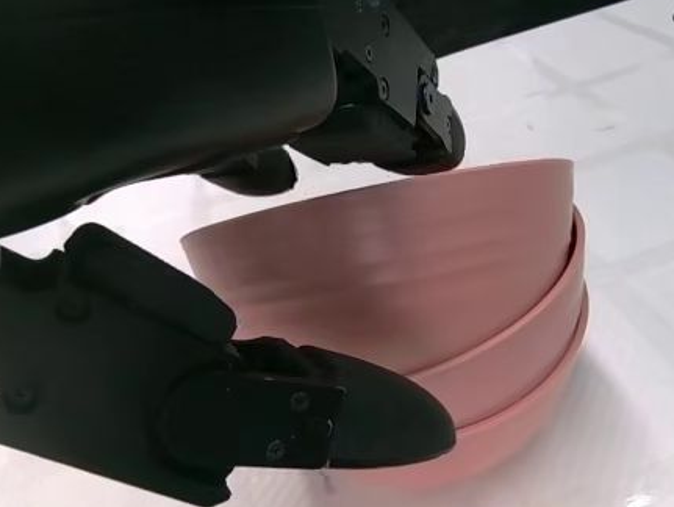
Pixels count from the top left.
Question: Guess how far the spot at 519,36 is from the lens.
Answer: Approximately 53.3 cm.

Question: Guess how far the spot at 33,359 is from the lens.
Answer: Approximately 8.4 cm.

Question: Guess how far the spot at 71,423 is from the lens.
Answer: Approximately 8.7 cm.

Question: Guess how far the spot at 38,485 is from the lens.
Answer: Approximately 25.7 cm.

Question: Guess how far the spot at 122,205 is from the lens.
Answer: Approximately 44.0 cm.

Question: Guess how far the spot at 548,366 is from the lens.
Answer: Approximately 18.3 cm.

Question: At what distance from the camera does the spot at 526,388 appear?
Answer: Approximately 17.9 cm.

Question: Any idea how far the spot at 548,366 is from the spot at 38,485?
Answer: Approximately 21.2 cm.

